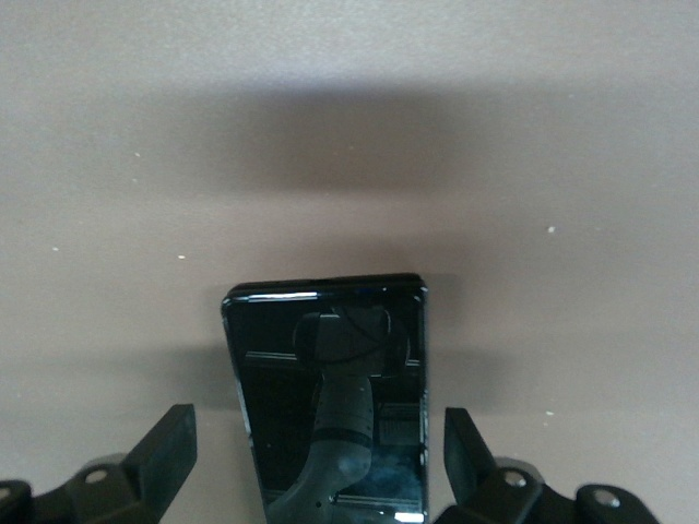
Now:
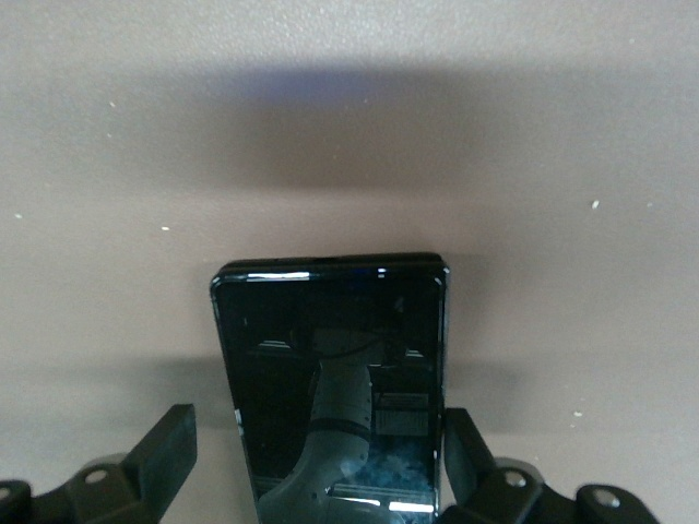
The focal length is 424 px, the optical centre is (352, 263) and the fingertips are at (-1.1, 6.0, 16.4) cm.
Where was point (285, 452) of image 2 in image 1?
[291, 453]
